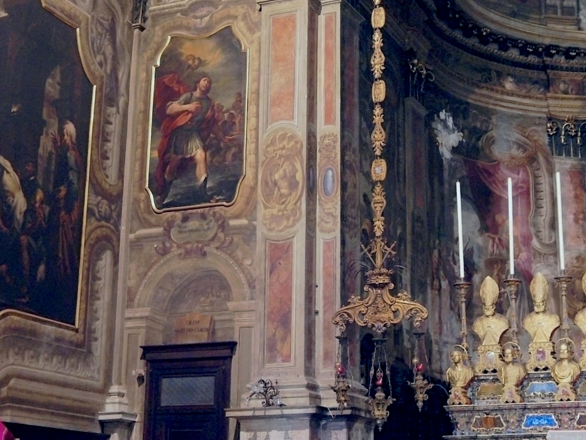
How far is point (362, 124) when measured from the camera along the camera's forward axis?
14826 mm

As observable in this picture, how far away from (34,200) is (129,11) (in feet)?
11.4

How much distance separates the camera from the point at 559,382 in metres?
13.7

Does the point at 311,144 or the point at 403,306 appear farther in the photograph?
the point at 311,144

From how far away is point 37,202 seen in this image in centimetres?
1327

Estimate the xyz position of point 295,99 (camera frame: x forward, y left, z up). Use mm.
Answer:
(14176, -35, 1463)

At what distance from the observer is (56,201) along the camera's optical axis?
13.6m

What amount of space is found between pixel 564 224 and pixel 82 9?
9.55 metres

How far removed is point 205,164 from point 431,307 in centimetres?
453

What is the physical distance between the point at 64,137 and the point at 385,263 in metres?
4.29

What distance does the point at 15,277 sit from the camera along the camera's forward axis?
12851 mm

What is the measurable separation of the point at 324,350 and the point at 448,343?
15.6 feet

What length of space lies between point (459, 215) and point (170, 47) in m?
4.55

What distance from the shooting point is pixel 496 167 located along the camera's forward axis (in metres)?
19.6

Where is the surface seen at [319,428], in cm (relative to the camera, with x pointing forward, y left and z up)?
(1310, -30, -229)

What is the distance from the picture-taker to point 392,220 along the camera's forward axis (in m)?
16.0

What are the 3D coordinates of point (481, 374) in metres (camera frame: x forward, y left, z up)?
(14.02, -2.25, -1.83)

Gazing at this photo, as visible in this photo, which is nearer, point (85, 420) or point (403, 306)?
point (403, 306)

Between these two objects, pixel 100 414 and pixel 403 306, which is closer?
pixel 403 306

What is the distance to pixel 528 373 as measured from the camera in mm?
13925

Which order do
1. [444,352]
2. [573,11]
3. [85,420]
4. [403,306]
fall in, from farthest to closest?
[573,11] > [444,352] > [85,420] > [403,306]

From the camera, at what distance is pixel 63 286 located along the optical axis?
45.0 ft

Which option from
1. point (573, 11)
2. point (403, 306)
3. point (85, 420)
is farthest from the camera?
point (573, 11)
